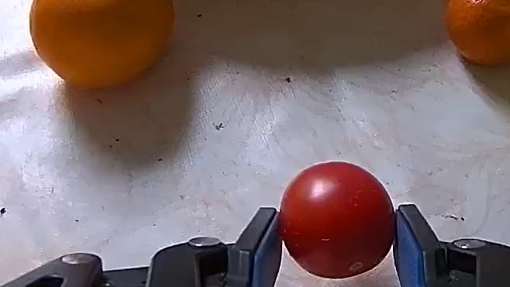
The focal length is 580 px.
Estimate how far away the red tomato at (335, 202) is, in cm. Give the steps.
True size ≈ 3.0 cm
Edges: (333, 161), (341, 279)
Size in pixels = √((341 - 333)² + (279 - 161)²) = 118 px
Depth = focal length × true size / size in pixels = 580 × 3.0 / 118 = 14.7 cm
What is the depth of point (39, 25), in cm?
19.8
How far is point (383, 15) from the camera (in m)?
0.254
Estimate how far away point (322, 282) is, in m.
0.173
